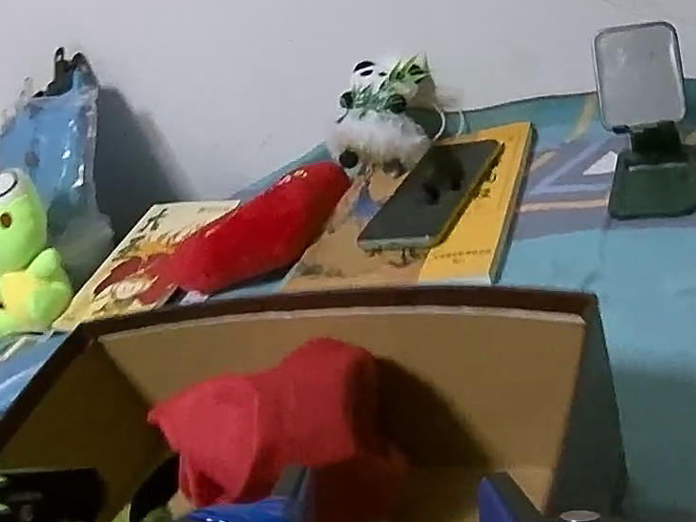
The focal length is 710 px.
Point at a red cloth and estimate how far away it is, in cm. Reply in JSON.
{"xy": [310, 409], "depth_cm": 28.2}
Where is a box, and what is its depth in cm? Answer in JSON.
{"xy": [496, 379], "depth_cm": 32.3}
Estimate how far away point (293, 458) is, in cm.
26.9
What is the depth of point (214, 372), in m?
0.40
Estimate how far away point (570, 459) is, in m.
0.22
